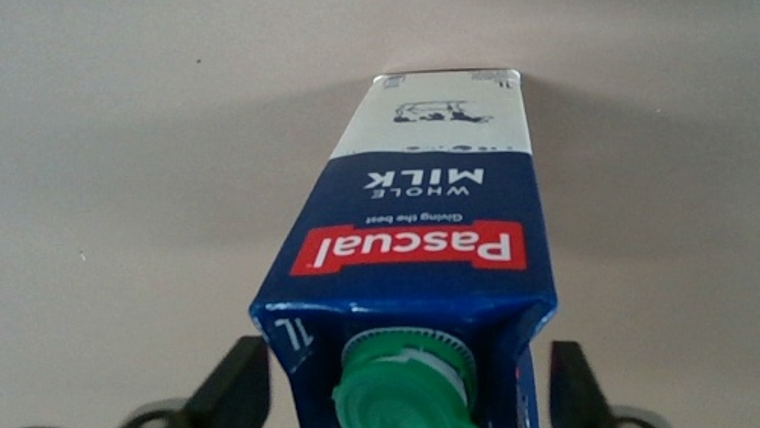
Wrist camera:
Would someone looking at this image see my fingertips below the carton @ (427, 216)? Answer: yes
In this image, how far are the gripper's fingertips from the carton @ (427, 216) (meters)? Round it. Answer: 0.05 m
